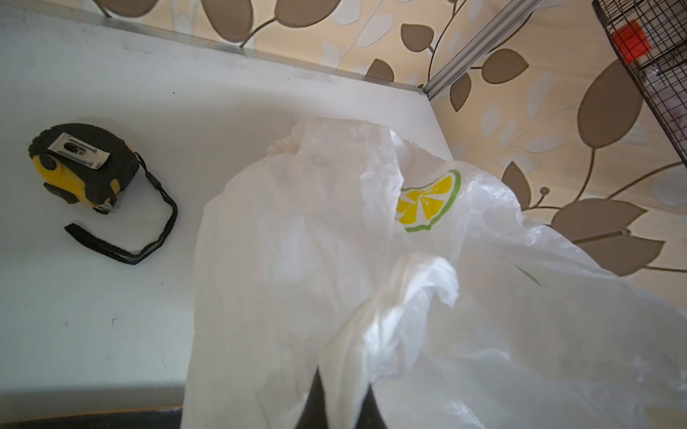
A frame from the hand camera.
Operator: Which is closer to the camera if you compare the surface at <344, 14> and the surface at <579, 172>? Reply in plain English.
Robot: When the surface at <344, 14> and the surface at <579, 172> are compared by distance to the camera, the closer is the surface at <344, 14>.
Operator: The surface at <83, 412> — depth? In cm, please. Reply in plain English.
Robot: The camera sees the surface at <83, 412> at a depth of 18.3 centimeters.
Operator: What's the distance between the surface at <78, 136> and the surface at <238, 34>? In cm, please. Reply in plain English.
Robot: Measured in 3D, the distance from the surface at <78, 136> to the surface at <238, 34> is 26.9 centimeters.
